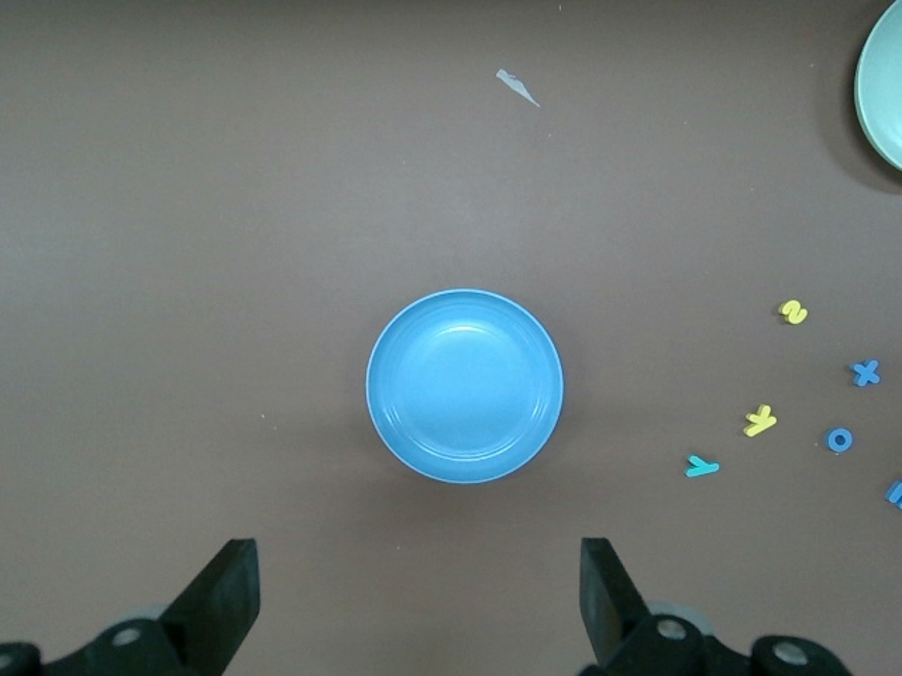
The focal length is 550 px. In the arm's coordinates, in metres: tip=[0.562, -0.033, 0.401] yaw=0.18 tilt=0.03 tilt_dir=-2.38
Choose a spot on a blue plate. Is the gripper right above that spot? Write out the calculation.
Blue plate: pixel (465, 376)
Where the gripper would land: (456, 363)
Offset right in the picture ≈ 0.008 m
Offset up in the picture ≈ -0.015 m
Picture right, in the arm's axes = (cos(yaw), sin(yaw)) = (cos(0.18), sin(0.18)) = (0.984, 0.179)
Picture up, in the arm's axes = (-sin(yaw), cos(yaw)) = (-0.179, 0.984)
Move = offset right · picture right + offset up · picture up = 0.008 · (0.984, 0.179) + (-0.015) · (-0.179, 0.984) = (0.011, -0.013) m
Goal = tip + move = (0.562, -0.033) + (0.011, -0.013) = (0.573, -0.046) m
Length of the move = √(0.011² + (-0.013)²) = 0.017 m
Lined up (within 0.02 m)? 0.017 < 0.02, so yes
